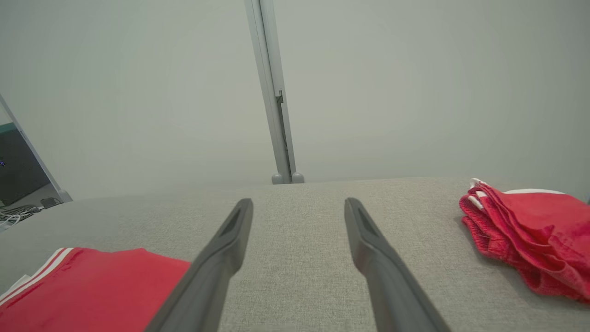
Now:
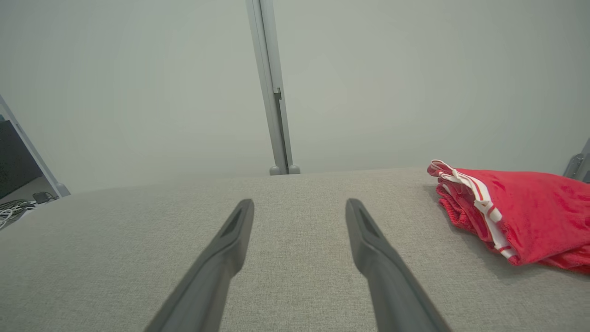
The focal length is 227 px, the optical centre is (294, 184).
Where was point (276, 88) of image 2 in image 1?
[278, 91]
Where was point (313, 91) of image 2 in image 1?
[316, 94]
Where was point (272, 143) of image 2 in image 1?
[274, 149]
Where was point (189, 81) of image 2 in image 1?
[188, 85]
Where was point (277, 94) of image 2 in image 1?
[279, 97]
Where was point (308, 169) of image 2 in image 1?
[312, 178]
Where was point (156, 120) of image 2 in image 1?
[155, 126]
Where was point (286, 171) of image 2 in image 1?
[290, 179]
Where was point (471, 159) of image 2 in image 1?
[493, 167]
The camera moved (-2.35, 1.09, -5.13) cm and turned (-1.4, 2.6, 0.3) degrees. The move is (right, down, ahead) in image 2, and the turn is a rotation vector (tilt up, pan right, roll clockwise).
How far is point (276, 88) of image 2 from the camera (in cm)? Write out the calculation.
Match in image 1: (278, 91)
Lens distortion: small
Corrected for the turn = (278, 91) rotated by (1.4, -2.6, -0.3) degrees = (267, 84)
Parallax in x = 267 − 276 = -9 px, too small to triangulate
Estimated depth ≈ 69.9 cm
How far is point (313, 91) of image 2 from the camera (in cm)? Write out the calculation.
Match in image 1: (316, 94)
Lens distortion: small
Corrected for the turn = (316, 94) rotated by (1.4, -2.6, -0.3) degrees = (305, 88)
Parallax in x = 305 − 313 = -8 px, too small to triangulate
Estimated depth ≈ 68.5 cm
